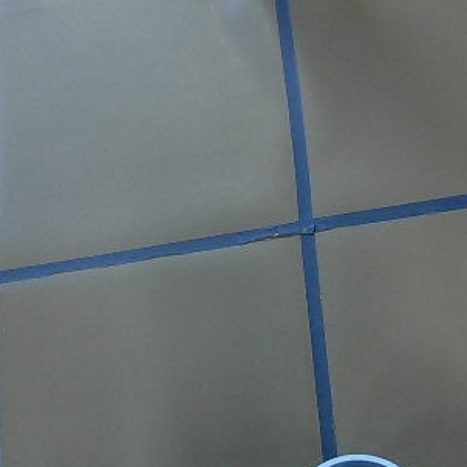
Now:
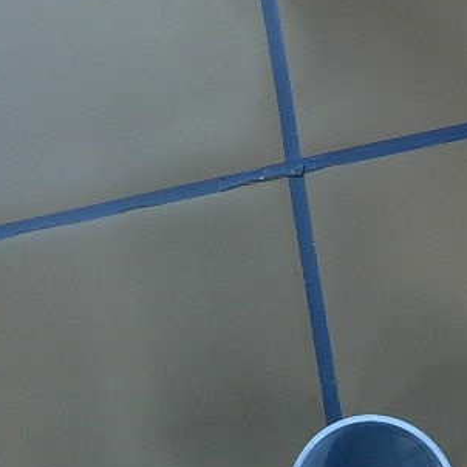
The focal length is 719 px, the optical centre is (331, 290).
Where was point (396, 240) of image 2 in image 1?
[396, 297]
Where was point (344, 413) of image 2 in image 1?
[338, 452]
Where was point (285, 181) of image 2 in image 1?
[297, 239]
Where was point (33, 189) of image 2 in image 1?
[70, 234]
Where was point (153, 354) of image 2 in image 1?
[169, 390]
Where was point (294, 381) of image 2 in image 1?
[296, 421]
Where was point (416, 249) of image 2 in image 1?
[413, 306]
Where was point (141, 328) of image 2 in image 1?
[159, 366]
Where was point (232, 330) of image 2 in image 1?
[242, 371]
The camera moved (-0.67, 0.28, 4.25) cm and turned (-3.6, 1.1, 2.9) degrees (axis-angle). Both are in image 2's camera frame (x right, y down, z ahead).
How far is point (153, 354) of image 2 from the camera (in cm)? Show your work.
Same point in image 1: (169, 390)
Lens distortion: small
Corrected for the turn = (169, 390) rotated by (3.6, -1.1, -2.9) degrees = (160, 353)
Disparity in x = 160 - 153 = 7 px, too small to triangulate
Depth ≈ 45.3 cm
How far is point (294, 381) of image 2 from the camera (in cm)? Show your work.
Same point in image 1: (296, 421)
Lens distortion: small
Corrected for the turn = (296, 421) rotated by (3.6, -1.1, -2.9) degrees = (288, 377)
Disparity in x = 288 - 294 = -6 px, too small to triangulate
Depth ≈ 43.7 cm
